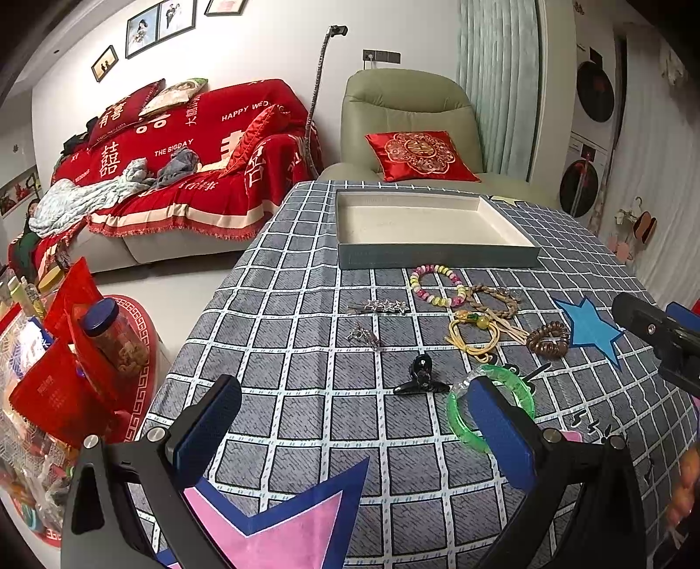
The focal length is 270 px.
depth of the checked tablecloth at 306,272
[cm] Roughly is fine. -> Around 33cm.
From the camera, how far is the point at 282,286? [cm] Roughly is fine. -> Around 31cm.
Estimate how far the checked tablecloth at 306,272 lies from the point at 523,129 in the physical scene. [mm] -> Around 1395mm.
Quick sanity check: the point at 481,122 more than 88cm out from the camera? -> Yep.
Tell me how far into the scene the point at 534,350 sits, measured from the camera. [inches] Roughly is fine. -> Around 9in.
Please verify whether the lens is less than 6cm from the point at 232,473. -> Nope.
